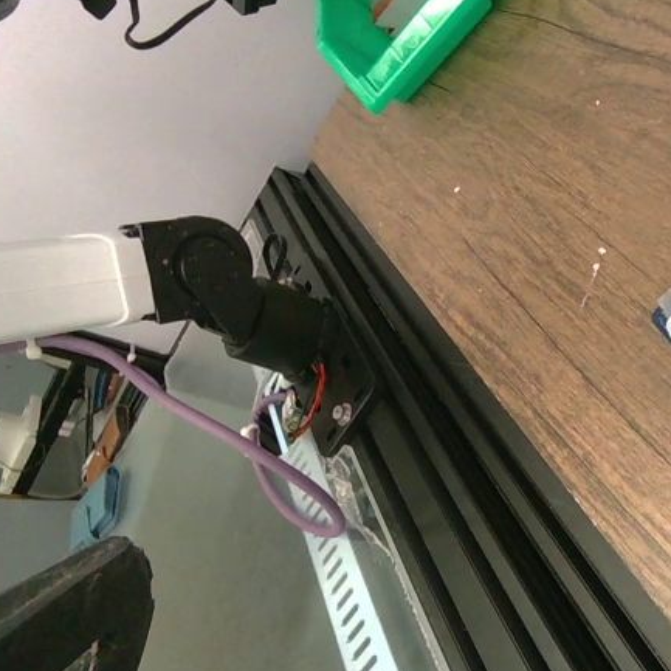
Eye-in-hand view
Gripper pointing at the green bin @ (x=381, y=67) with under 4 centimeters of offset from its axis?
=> No.
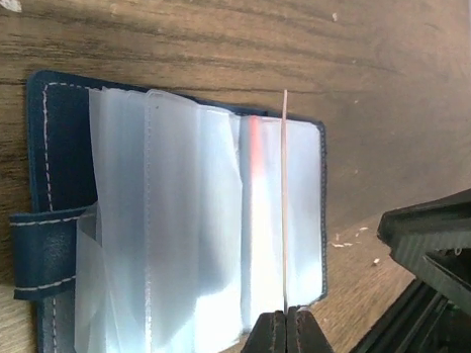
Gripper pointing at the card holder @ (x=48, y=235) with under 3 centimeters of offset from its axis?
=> No.
